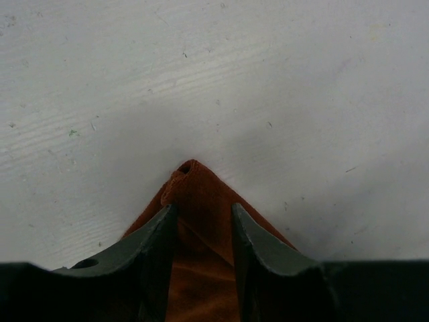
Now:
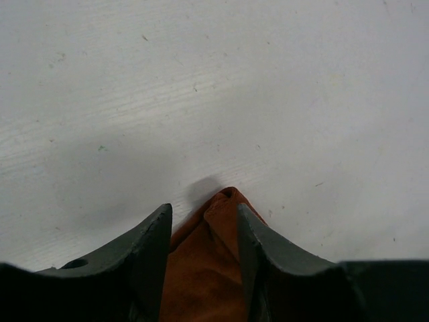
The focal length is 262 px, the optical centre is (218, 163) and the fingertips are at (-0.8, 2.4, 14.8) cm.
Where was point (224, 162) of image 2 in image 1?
[226, 146]
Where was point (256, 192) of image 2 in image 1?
[267, 181]
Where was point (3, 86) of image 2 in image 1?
out of view
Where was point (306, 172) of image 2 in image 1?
[334, 154]
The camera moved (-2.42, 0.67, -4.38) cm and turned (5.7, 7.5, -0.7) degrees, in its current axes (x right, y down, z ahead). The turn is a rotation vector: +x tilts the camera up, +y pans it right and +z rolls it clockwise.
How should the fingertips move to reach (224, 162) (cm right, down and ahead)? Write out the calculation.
Match in image 1: (226, 146)
Lens distortion: small
Corrected for the turn = (226, 146) rotated by (-5.7, -7.5, 0.7) degrees = (192, 172)
Disparity in x = 192 - 224 = -32 px
Pixels from centre = 192 - 218 = -26 px
Depth = (focal length * move right - pixels from centre * move ahead) / disparity = (262 * (-2.42) - (-26) * (-4.38)) / (-32) = (-634.04 - 113.88) / (-32) = -747.92 / (-32) = 23.4 cm
Right of the camera = (x - centre x) * depth / focal length = (224 - 218) * 23.4 / 262 = 0.5 cm
Down from the camera = (y - centre y) * depth / focal length = (162 - 163) * 23.4 / 262 = -0.1 cm
From the fingertips = (right, down, depth) - fingertips = (0.5, -0.1, 23.4) - (-0.8, 2.4, 14.8) = (1.3, -2.5, 8.6) cm
Between the fingers? no
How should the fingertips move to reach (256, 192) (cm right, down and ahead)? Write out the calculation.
Match in image 1: (267, 181)
Lens distortion: small
Corrected for the turn = (267, 181) rotated by (-5.7, -7.5, 0.7) degrees = (232, 207)
Disparity in x = 232 - 256 = -24 px
Pixels from centre = 232 - 218 = 14 px
Depth = (focal length * move right - pixels from centre * move ahead) / disparity = (262 * (-2.42) - 14 * (-4.38)) / (-24) = (-634.04 - (-61.32)) / (-24) = -572.72 / (-24) = 23.9 cm
Right of the camera = (x - centre x) * depth / focal length = (256 - 218) * 23.9 / 262 = 3.5 cm
Down from the camera = (y - centre y) * depth / focal length = (192 - 163) * 23.9 / 262 = 2.6 cm
From the fingertips = (right, down, depth) - fingertips = (3.5, 2.6, 23.9) - (-0.8, 2.4, 14.8) = (4.3, 0.2, 9.1) cm
Between the fingers? no
